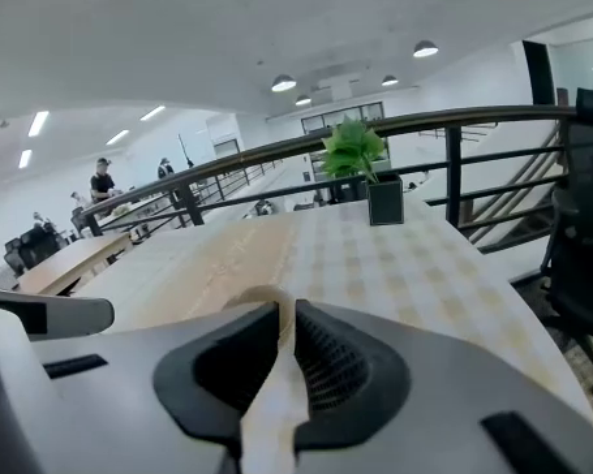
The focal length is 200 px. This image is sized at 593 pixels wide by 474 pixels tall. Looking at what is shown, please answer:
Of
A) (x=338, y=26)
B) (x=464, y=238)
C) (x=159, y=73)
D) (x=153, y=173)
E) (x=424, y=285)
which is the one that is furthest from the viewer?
(x=153, y=173)

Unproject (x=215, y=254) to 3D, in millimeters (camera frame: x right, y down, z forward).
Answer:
(-242, 58, 572)

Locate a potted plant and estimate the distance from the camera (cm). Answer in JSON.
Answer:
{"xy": [364, 169], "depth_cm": 42.6}

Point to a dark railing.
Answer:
[488, 113]

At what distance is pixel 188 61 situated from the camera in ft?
6.951

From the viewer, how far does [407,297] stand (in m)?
0.297

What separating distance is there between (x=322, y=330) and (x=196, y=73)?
401.1 centimetres

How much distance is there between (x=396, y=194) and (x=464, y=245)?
19.2cm

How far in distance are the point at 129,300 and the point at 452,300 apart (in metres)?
0.704

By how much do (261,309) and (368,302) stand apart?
0.255 m

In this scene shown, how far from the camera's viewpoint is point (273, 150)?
81.1cm

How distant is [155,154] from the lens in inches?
162.93

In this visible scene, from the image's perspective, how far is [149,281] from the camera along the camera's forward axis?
1.624 ft

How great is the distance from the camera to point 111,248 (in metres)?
1.019

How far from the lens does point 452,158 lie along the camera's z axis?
702 millimetres

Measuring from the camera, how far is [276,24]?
2271 millimetres

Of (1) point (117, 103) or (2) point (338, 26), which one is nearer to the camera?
(1) point (117, 103)

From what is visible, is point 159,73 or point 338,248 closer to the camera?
point 338,248

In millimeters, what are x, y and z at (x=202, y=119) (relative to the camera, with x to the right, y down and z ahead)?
(-2474, -3035, 4227)
